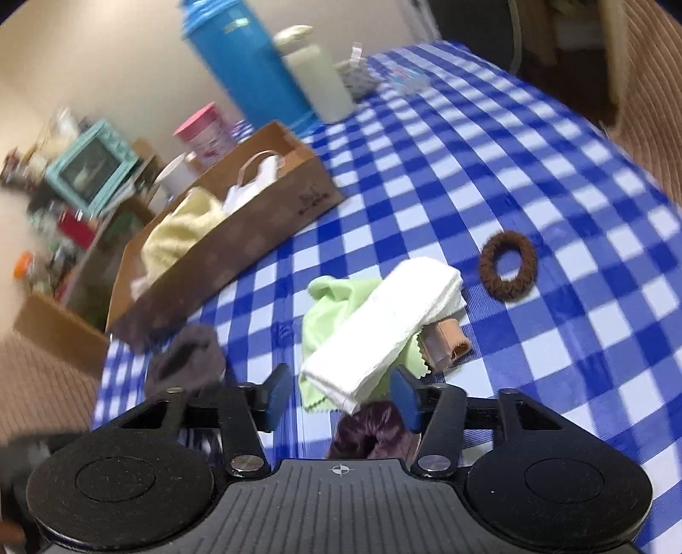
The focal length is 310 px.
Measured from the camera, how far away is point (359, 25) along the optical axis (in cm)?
86.9

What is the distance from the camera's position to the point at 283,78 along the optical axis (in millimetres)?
445

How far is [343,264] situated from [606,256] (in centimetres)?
23.0

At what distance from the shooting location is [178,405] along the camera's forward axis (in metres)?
0.076

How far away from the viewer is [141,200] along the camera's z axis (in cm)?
106.1

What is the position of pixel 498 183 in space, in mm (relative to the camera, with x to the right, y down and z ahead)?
(150, -106, 263)

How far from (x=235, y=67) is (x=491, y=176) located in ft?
1.417

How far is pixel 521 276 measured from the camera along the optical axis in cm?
19.6

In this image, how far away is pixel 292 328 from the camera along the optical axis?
275 mm

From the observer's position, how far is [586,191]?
21.2cm

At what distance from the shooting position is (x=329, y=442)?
20.4cm

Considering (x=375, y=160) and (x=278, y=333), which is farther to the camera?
(x=375, y=160)

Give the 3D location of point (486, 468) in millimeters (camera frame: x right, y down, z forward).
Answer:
(29, 35, 52)

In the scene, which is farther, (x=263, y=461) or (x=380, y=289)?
(x=380, y=289)

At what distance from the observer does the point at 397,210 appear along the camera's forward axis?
11.85 inches

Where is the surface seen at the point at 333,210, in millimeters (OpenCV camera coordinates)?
(-7, -93, 346)

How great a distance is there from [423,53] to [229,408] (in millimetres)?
786

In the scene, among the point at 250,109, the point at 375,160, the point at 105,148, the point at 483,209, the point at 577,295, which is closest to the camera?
the point at 577,295

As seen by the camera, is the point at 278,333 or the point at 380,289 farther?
the point at 278,333

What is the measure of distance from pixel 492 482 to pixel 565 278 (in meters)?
0.199

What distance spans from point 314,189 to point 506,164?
0.203 metres

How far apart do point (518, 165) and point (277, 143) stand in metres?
0.362

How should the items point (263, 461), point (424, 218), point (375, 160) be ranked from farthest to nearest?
point (375, 160)
point (424, 218)
point (263, 461)
